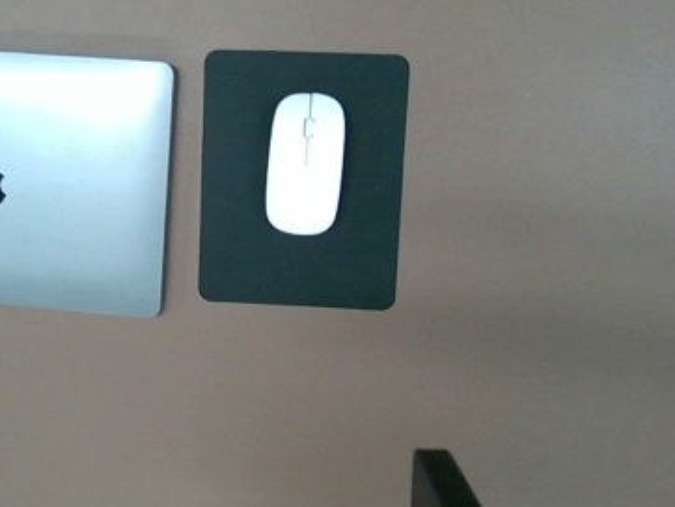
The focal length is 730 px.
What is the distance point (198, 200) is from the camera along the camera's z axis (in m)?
0.590

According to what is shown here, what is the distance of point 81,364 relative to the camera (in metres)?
0.610

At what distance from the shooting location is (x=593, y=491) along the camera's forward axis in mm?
655

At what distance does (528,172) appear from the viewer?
0.603m

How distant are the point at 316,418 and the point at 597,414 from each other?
235 mm

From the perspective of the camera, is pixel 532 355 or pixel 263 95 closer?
pixel 263 95

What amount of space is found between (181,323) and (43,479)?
19.4 centimetres

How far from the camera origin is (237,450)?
0.632 meters

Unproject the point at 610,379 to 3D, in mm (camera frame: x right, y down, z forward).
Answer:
(224, 103, 638)

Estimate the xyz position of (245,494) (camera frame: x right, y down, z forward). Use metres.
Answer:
(-0.082, 0.211, 0.640)

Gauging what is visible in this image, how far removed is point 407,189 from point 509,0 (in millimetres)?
167

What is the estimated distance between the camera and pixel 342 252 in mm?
605

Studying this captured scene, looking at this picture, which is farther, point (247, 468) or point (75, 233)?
point (247, 468)

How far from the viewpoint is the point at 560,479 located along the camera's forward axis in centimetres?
65.2

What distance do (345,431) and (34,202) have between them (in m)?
0.328

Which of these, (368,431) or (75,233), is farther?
(368,431)

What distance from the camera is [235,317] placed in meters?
0.610

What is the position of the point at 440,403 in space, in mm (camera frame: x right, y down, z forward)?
(85, 126, 634)

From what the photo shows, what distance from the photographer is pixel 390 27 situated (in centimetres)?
57.5

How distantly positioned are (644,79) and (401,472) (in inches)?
14.90

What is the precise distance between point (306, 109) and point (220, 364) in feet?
0.746
